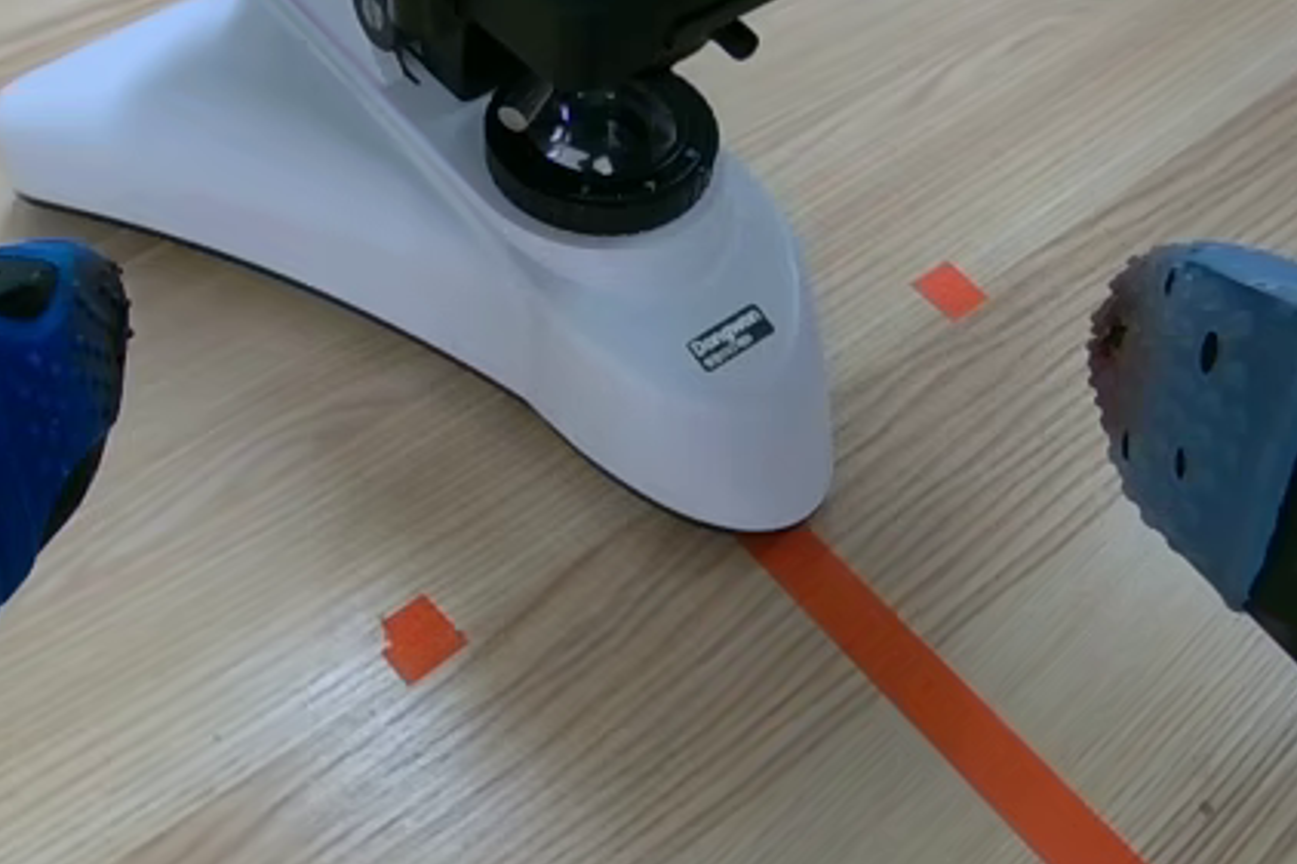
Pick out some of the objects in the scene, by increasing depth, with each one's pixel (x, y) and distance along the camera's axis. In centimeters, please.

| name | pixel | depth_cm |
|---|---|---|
| orange tape strip | [419, 638] | 32.4 |
| orange tape square | [951, 290] | 40.7 |

